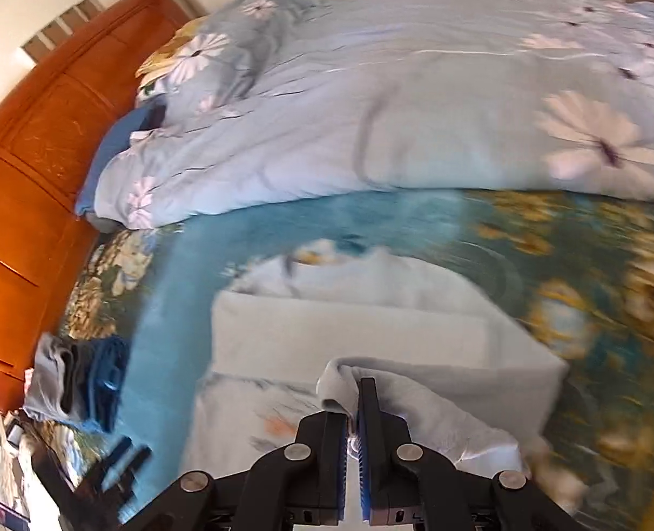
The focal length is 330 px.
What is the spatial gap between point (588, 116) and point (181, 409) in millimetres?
740

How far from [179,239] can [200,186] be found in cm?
12.6

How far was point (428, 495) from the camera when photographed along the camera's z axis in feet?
0.189

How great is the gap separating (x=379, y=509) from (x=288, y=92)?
77.1 centimetres

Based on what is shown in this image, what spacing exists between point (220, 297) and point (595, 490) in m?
0.548

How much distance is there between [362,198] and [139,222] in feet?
1.988

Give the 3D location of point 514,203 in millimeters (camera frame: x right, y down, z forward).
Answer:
(243, -87, 380)

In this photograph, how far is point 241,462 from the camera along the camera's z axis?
1.148 ft

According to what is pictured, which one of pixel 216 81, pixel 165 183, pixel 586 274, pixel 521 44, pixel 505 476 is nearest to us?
pixel 505 476

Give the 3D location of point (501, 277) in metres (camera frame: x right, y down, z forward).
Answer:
(0.199, 0.010, 0.342)

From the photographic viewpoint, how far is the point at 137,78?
100.1cm

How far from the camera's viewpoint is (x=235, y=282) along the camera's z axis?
528mm

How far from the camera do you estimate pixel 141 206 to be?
0.742m

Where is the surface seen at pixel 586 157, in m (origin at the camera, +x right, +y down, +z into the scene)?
(0.318, -0.147, 0.307)

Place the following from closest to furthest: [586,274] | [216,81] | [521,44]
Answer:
1. [586,274]
2. [521,44]
3. [216,81]

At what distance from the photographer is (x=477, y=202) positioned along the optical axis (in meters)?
0.406

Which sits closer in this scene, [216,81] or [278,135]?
[278,135]

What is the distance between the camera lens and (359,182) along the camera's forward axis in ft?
1.567

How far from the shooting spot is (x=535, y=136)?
35.2 cm

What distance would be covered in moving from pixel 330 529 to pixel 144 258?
2.260 feet

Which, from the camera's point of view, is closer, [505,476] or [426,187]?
[505,476]

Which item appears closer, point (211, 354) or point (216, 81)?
point (211, 354)

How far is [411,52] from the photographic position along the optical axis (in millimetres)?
572
